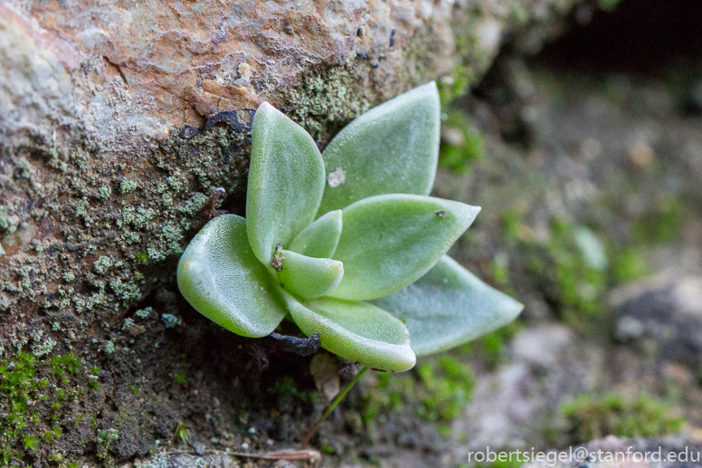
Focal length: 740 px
- How long is the green succulent leaf at column 280, row 182 in actual size?
- 0.024m.
- Judging by the image, how wide do you think the rosette of leaves at column 346, row 243 is?
- 0.057m.
- Need to know how long the plant stem at column 332, row 407 is before moving on.
- 0.019m.
- How far is the rosette of leaves at column 346, row 243 from the green succulent leaf at column 280, row 182?
- 0.017m.
- What's the plant stem at column 332, row 407's width?
- 0.001m.
- Looking at the green succulent leaf at column 280, row 182, how wide is it?
- 0.012m.
